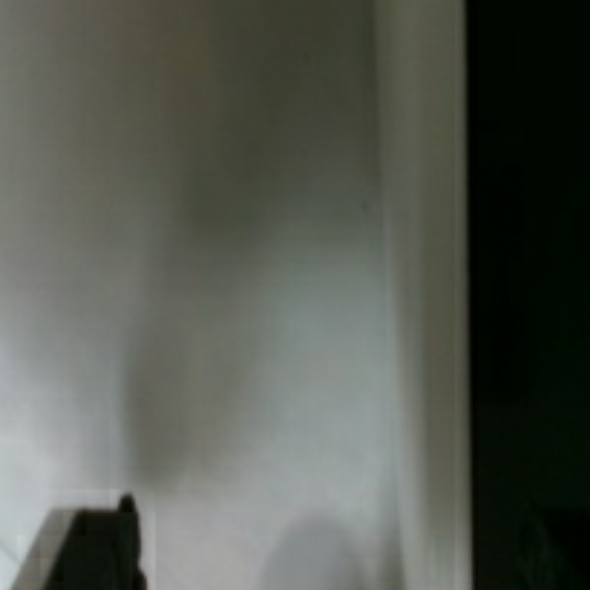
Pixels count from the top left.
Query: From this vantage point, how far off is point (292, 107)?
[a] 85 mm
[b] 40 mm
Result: [a]
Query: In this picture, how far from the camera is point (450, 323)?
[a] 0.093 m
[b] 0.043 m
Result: [a]
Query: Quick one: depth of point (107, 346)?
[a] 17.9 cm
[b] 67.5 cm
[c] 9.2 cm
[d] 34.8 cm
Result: [c]
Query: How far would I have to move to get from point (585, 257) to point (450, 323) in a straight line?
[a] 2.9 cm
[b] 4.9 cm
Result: [a]
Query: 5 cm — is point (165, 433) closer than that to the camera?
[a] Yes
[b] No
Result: [b]
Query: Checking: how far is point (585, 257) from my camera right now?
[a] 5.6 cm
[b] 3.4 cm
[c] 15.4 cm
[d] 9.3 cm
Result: [d]
